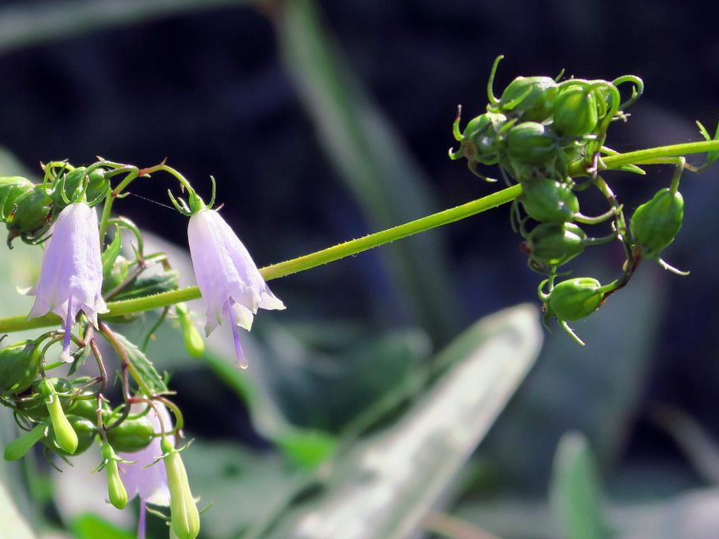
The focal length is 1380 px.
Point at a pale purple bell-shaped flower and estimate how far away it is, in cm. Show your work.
Location: (71, 271)
Edges: (61, 359), (79, 202)
Apparent span = sqrt((79 - 61)**2 + (359 - 202)**2) = 158 px
Actual span ~ 1.7 cm
Depth = focal length * actual span / apparent span = 1380 * 1.7 / 158 = 14.8 cm
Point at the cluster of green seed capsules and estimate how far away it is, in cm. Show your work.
Location: (560, 172)
Edges: (500, 56), (623, 285)
Apparent span = sqrt((623 - 500)**2 + (285 - 56)**2) = 260 px
Actual span ~ 2.7 cm
Depth = focal length * actual span / apparent span = 1380 * 2.7 / 260 = 14.3 cm
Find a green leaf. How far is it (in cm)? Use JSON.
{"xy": [580, 512], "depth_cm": 26.1}
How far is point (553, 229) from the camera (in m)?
0.145
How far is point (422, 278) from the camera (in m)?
0.363
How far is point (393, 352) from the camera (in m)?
0.306
